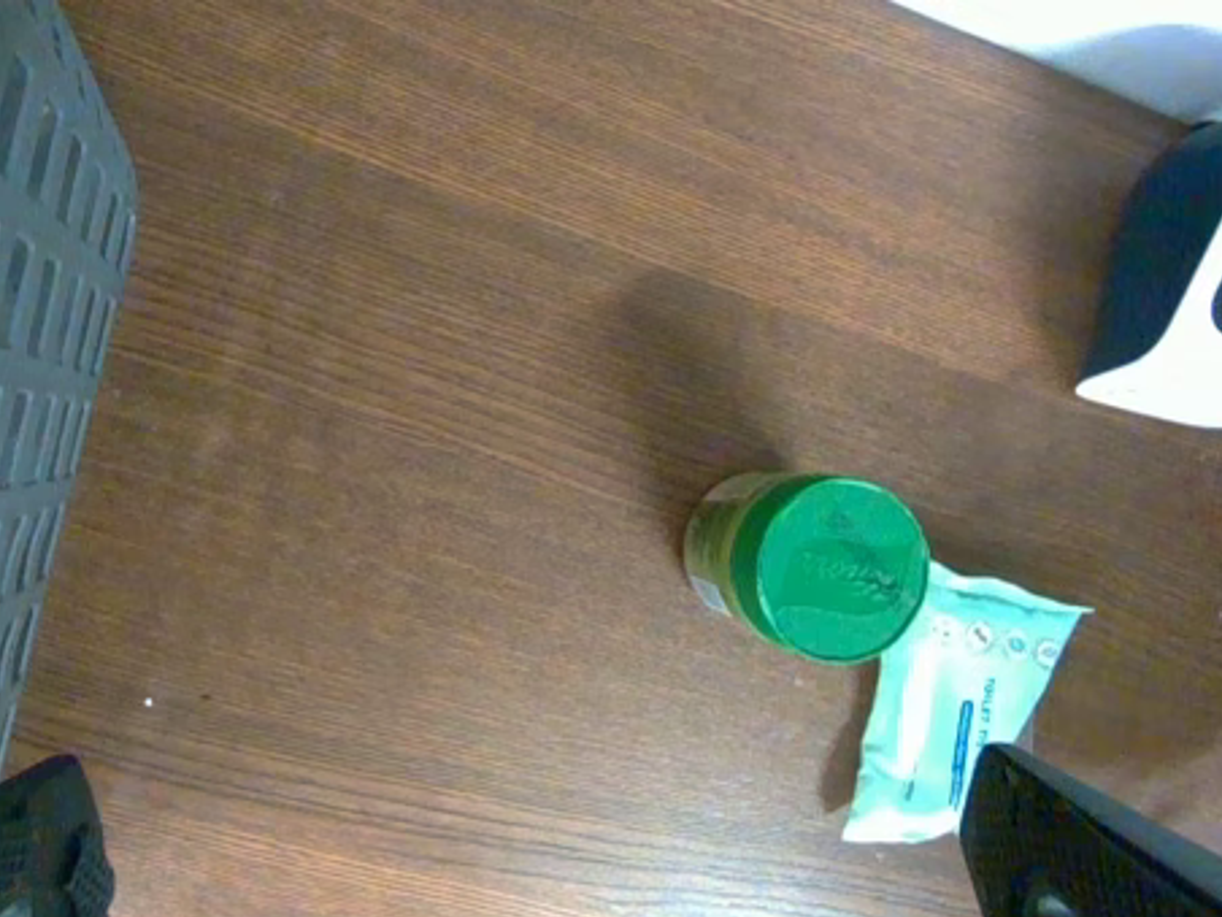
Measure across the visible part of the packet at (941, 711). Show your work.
Physical span: about 13.3 cm
Edge pixels: (870, 841), (1011, 585)
Span in the image = sqrt((1011 - 870)^2 + (841 - 585)^2) = 292 px
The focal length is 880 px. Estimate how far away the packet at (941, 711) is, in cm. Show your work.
Depth = focal length * physical span / span in the image = 880 * 13.3 / 292 = 40.1 cm
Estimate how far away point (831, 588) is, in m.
0.310
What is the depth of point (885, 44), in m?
0.398
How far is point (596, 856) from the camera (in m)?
0.385
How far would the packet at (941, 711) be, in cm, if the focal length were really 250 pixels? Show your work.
Depth = focal length * physical span / span in the image = 250 * 13.3 / 292 = 11.4 cm
